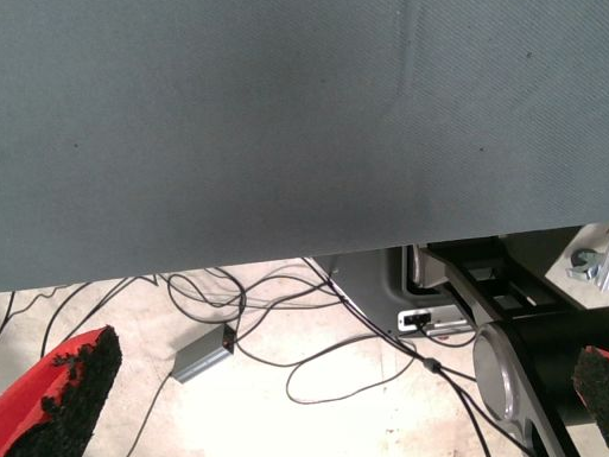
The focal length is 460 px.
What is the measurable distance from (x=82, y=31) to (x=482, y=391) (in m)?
0.560

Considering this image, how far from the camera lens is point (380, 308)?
3.162 ft

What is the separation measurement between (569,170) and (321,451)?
1.797 m

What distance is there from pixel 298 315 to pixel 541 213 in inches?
47.56

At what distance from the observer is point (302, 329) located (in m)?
1.408

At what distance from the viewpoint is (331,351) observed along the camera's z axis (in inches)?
57.72

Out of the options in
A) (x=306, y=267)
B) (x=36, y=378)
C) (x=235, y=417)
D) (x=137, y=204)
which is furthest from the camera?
(x=235, y=417)

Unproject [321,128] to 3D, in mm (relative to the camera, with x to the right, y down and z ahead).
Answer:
(6, -38, 179)

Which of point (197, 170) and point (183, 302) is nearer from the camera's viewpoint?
point (197, 170)

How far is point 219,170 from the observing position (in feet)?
0.607

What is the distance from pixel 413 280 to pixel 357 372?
730mm

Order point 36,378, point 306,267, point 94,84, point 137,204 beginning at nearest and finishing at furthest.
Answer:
point 36,378
point 94,84
point 137,204
point 306,267

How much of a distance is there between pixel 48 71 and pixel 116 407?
5.406 ft

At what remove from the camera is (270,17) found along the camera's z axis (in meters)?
0.158

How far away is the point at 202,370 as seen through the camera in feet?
4.473

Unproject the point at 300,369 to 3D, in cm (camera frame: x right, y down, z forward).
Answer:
(-1.2, 46.5, 150.3)

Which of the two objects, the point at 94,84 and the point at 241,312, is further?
the point at 241,312

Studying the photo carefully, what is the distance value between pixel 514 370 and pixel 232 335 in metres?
1.021

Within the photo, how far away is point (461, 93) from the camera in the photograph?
0.576 feet

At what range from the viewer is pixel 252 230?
0.200 metres

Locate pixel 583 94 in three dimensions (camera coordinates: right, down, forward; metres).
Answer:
(0.108, -0.052, 0.179)

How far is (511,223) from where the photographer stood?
0.206 metres

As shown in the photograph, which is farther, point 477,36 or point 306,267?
point 306,267
